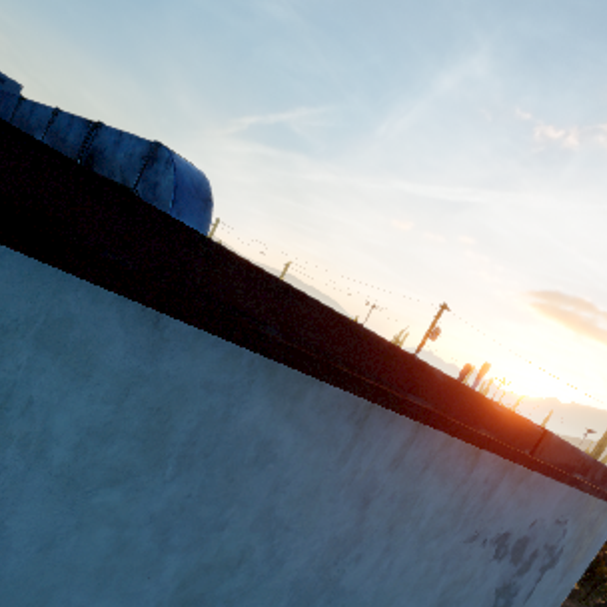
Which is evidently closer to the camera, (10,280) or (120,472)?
(10,280)

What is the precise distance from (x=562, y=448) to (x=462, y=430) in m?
1.30

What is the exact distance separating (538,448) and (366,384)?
1907mm

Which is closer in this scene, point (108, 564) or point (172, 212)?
point (108, 564)

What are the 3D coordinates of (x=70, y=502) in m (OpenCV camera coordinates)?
(-0.78, 0.67, 1.99)

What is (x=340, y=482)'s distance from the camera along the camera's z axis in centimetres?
300

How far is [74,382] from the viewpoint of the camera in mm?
1856

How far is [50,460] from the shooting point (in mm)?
1884

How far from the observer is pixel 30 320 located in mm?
1701

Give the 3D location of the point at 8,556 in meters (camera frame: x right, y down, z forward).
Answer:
(-0.97, 0.83, 1.89)

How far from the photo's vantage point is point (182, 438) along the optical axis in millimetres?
2229

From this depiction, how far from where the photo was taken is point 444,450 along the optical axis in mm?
3551

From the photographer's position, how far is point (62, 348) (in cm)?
179

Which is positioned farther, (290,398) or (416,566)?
(416,566)

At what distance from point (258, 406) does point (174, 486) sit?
444 mm

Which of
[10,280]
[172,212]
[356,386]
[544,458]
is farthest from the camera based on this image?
[172,212]

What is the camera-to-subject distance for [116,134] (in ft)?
18.0

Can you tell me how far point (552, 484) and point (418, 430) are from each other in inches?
82.1

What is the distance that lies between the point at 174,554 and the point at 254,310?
3.53 feet

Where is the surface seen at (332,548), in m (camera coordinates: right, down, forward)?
(0.14, 1.27, 3.18)

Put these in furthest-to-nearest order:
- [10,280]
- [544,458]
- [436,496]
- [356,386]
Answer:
[544,458]
[436,496]
[356,386]
[10,280]

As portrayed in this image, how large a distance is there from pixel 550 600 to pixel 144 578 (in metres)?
5.08

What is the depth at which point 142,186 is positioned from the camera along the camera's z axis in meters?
4.99
